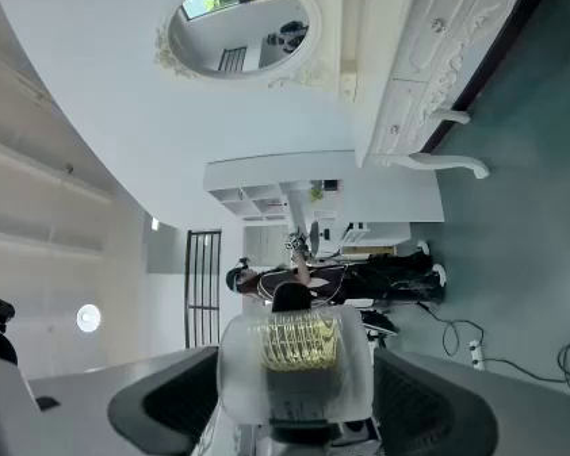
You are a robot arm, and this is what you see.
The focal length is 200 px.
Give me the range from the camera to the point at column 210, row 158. 1.65 m.
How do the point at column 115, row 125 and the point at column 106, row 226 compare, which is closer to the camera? The point at column 115, row 125.
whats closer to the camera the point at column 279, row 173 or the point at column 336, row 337 The point at column 336, row 337.
